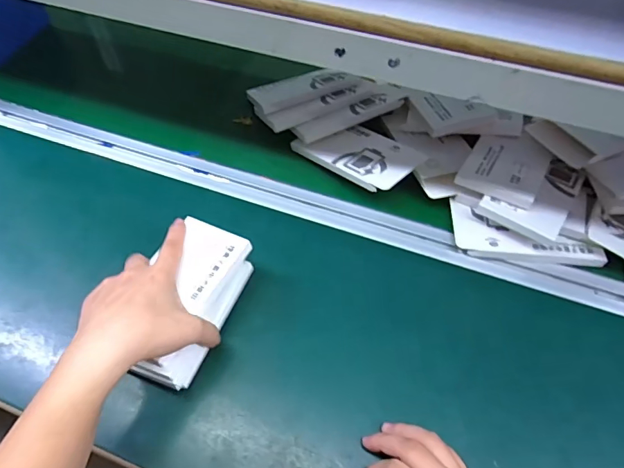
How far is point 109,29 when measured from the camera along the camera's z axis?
66.8cm

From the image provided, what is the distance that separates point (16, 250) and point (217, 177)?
0.244 metres

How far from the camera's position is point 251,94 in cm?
61.2

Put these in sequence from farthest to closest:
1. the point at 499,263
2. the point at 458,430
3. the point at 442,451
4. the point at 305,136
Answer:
the point at 305,136 > the point at 499,263 > the point at 458,430 > the point at 442,451

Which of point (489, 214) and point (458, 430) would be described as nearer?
point (458, 430)

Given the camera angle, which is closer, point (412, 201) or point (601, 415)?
point (601, 415)

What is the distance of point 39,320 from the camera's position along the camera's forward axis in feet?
1.428

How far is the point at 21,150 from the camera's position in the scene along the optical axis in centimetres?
56.3

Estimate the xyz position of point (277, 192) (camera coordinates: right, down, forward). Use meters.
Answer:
(-0.044, -0.053, 0.539)

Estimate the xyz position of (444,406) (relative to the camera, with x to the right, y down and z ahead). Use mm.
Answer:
(122, 160, 409)

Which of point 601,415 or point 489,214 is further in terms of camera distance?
point 489,214

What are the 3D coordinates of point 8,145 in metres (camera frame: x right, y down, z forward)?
(-0.416, -0.121, 0.568)

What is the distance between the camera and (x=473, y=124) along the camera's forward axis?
21.25 inches

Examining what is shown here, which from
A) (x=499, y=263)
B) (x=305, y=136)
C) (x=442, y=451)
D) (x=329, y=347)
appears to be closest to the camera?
(x=442, y=451)

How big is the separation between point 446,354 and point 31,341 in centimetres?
41.5

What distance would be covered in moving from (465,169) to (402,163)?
2.74 inches

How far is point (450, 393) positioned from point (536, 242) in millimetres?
189

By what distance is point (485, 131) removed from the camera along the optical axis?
0.546 m

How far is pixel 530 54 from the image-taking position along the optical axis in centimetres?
32.7

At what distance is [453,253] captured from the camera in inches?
19.62

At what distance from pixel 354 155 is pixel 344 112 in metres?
0.073

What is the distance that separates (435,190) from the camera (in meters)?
0.505

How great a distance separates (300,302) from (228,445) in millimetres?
155
